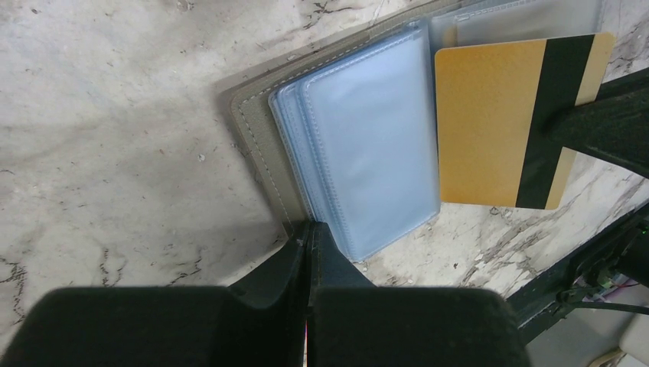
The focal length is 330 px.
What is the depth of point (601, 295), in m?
0.444
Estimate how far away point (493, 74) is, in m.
0.126
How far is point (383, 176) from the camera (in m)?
0.145
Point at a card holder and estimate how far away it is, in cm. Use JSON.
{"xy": [354, 111], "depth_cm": 12.5}
